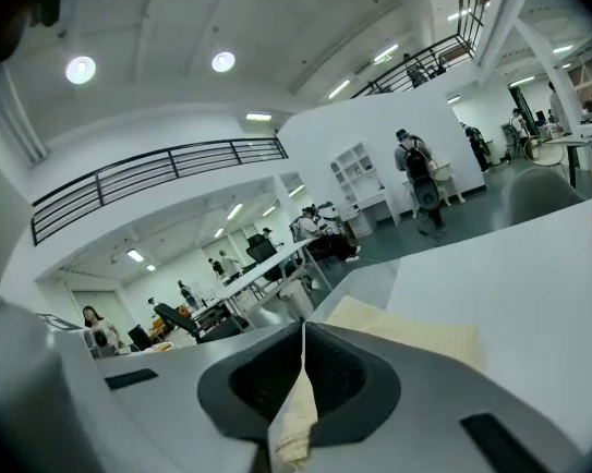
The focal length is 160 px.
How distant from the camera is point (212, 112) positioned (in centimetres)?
386.6

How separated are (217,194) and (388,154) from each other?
376.4 cm

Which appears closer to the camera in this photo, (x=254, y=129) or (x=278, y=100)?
(x=278, y=100)

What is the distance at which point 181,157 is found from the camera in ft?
9.996

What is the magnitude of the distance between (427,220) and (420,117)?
2076 millimetres

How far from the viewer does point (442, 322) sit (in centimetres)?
20.0

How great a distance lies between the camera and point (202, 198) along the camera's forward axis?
316.6 centimetres

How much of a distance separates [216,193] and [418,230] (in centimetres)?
391.3

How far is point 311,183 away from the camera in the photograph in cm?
444.4

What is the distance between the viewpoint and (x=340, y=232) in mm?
3850

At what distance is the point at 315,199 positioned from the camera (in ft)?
14.897

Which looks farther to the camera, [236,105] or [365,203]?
[236,105]

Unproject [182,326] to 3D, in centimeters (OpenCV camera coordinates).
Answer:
(-93.4, 71.7, 109.4)

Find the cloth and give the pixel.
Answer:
(293, 420)

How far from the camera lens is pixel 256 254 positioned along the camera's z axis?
2.663m

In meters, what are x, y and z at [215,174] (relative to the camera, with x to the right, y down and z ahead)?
(-1.730, -1.323, 3.261)

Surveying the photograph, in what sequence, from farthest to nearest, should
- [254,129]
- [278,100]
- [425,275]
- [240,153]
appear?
[254,129]
[278,100]
[240,153]
[425,275]

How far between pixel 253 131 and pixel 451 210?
22.885 ft
